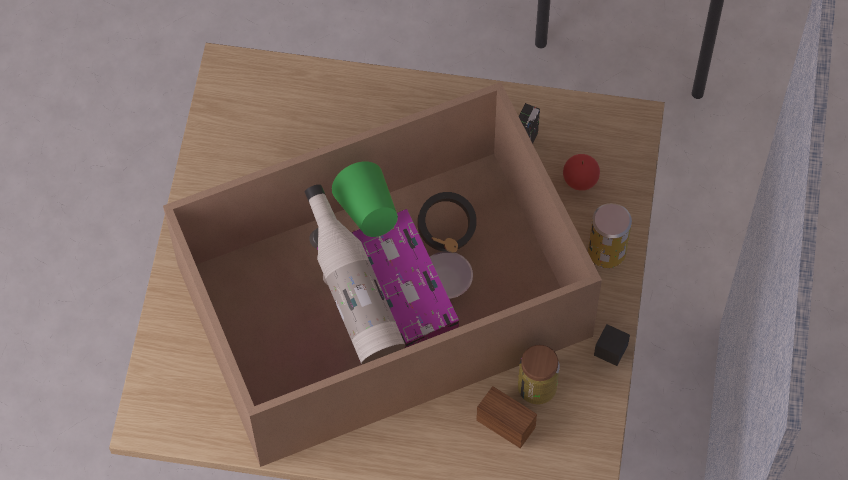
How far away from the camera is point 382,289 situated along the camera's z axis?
3435mm

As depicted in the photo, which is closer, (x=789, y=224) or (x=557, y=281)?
(x=789, y=224)

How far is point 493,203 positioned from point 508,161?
8.6cm

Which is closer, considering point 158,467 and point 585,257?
point 585,257

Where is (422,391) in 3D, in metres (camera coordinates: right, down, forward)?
(-0.002, 0.249, 3.471)

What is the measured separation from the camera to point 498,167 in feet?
12.189

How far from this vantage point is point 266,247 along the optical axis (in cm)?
364.7

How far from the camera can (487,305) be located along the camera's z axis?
3594 millimetres

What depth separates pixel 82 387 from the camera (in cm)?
451.2

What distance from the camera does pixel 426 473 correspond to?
3461 mm

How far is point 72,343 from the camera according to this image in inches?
179.47

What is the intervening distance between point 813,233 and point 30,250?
2.128 meters

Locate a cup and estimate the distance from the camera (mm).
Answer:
(366, 198), 3431 mm

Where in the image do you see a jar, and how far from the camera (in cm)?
(538, 374), 341.9 cm

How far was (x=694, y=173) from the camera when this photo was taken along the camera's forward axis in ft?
15.543

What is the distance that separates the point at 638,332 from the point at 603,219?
1067mm

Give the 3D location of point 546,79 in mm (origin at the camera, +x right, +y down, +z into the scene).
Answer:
(281, -368, 4851)

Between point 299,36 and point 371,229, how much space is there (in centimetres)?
154.7
